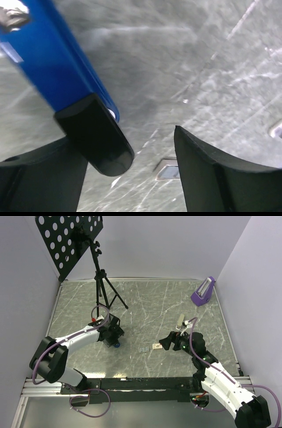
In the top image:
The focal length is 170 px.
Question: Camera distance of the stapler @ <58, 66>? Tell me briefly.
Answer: Roughly 95 millimeters.

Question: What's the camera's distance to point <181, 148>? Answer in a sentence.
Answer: The depth is 121 millimeters.

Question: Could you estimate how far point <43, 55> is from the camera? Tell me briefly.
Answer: Around 91 millimeters.

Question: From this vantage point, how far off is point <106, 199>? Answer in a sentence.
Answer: The depth is 244 millimeters.

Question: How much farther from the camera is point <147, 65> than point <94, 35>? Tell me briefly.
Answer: About 32 millimeters further away.

